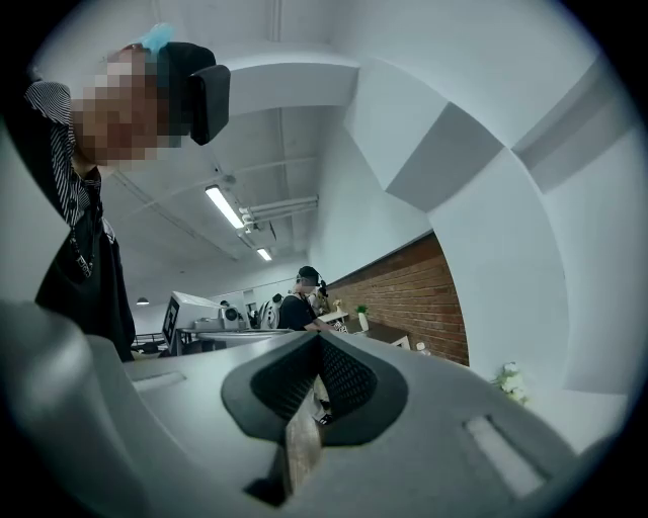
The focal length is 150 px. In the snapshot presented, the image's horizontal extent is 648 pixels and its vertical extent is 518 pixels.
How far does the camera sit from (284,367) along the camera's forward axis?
6.9cm

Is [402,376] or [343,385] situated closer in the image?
[402,376]

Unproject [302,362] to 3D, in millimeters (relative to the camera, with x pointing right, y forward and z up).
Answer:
(-14, 83, -65)

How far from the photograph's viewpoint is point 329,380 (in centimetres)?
8.8

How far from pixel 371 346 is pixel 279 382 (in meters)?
0.055

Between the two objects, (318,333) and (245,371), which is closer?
(245,371)

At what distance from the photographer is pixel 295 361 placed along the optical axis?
0.255 feet

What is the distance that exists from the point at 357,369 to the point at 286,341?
4.5cm

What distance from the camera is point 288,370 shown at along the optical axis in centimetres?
7.2

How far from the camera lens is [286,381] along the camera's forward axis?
0.231 ft

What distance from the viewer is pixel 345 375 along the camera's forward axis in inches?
2.97

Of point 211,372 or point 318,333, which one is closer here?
point 211,372

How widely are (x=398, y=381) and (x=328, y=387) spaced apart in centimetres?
6.1

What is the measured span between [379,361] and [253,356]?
6.2 centimetres

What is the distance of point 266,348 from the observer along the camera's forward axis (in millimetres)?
74

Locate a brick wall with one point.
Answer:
[405, 294]

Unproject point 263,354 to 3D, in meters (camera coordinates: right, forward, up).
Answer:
(-0.031, 0.067, -0.049)

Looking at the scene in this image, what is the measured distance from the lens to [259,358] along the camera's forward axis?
6.3 centimetres
